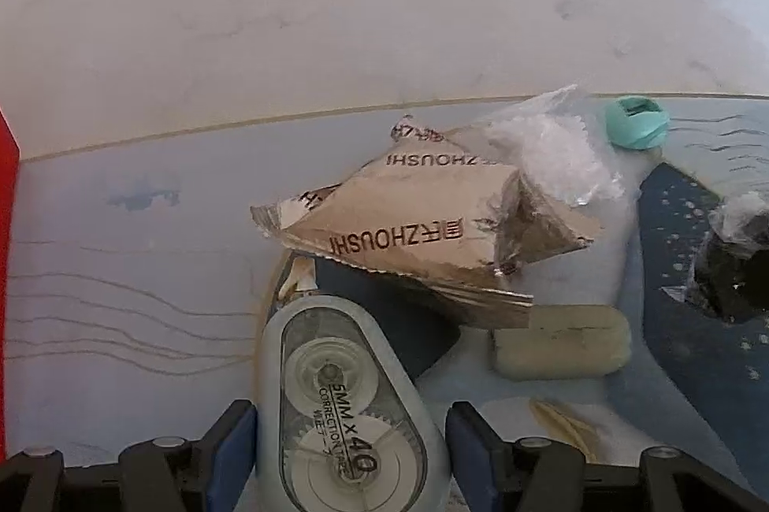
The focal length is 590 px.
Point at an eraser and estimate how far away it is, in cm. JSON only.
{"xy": [563, 351], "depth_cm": 19.3}
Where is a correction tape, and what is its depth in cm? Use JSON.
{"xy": [351, 426], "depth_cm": 14.5}
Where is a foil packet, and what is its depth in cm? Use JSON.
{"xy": [421, 229], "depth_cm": 18.3}
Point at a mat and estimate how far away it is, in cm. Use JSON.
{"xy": [752, 379], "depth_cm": 19.8}
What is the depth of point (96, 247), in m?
0.235
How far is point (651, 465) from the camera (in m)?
0.087
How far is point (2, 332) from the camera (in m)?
0.207
